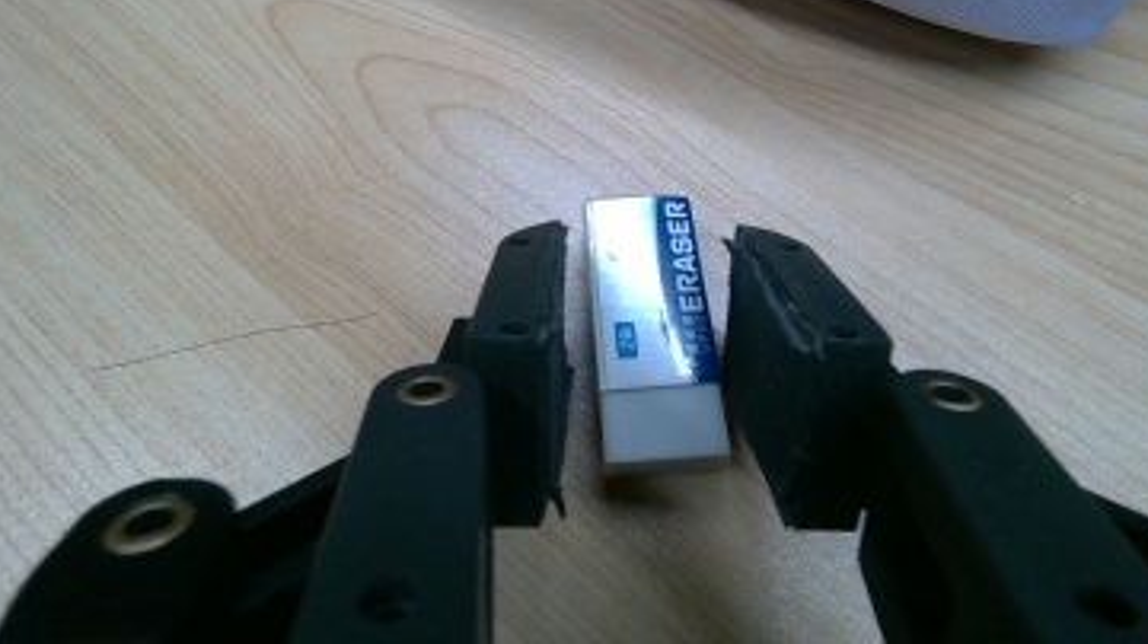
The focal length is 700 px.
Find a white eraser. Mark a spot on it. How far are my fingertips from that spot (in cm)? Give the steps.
Where the fingertips would meet: at (646, 301), depth ≈ 11.2 cm
White eraser: at (664, 435), depth ≈ 8.2 cm
Ahead = object depth − fingertip depth = 8.2 − 11.2 = -3.0 cm
Right of the fingertips ≈ 0.0 cm
Down from the fingertips ≈ 1.4 cm
Straight-line distance = √(ahead² + right² + down²) = √((-3.0)² + 0.0² + 1.4²) = 3.3 cm
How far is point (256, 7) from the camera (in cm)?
15.4
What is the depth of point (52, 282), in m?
0.12
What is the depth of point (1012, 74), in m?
0.14
